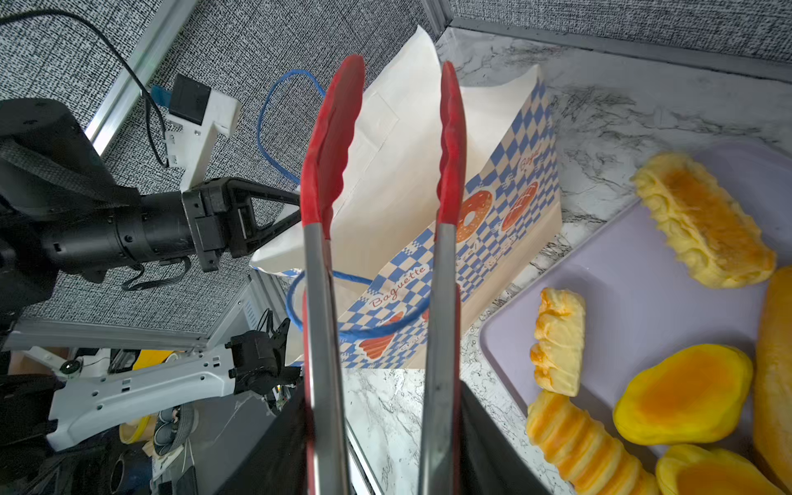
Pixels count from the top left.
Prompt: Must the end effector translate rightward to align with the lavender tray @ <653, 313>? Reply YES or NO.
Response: YES

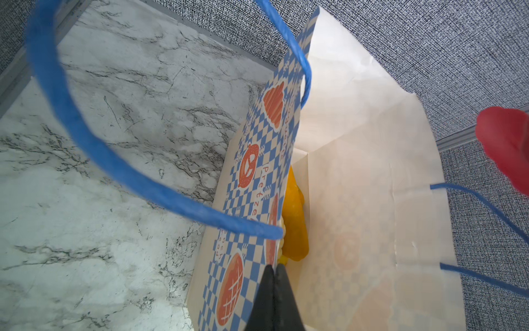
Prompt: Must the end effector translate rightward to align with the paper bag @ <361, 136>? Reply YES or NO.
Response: YES

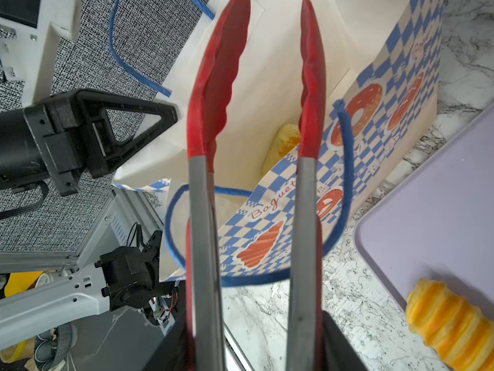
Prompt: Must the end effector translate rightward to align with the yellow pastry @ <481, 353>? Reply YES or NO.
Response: YES

